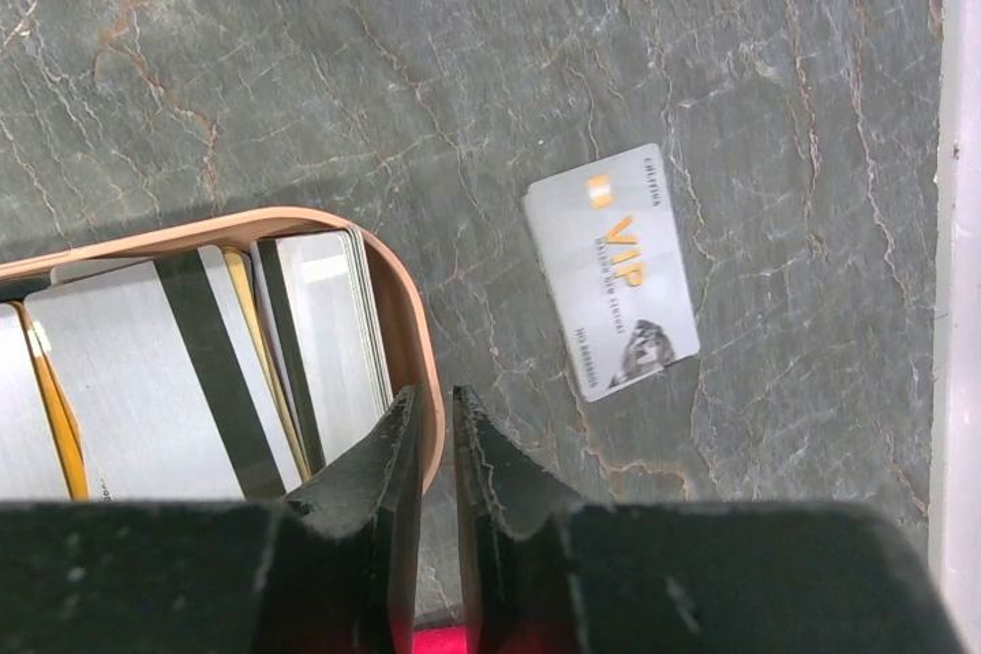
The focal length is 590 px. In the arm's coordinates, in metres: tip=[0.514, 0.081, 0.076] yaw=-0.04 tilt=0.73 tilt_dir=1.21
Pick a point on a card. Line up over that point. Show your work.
Card: pixel (601, 217)
Where the gripper would land: (403, 357)
Error right in the image: about 0.080 m
Error up in the image: about 0.043 m
Image right, in the arm's axes = (cos(yaw), sin(yaw)) = (cos(-0.04), sin(-0.04)) = (0.999, -0.040)
Image up, in the arm's axes = (-sin(yaw), cos(yaw)) = (0.040, 0.999)
Move = error right * image right + error up * image up = 0.080 * (0.999, -0.040) + 0.043 * (0.040, 0.999) = (0.082, 0.040) m
Goal = tip + move = (0.514, 0.081) + (0.082, 0.040) = (0.596, 0.121) m
Distance to move = sqrt(0.082^2 + 0.040^2) = 0.091 m
Lined up before moving (within 0.02 m)? 0.091 >= 0.02, so no
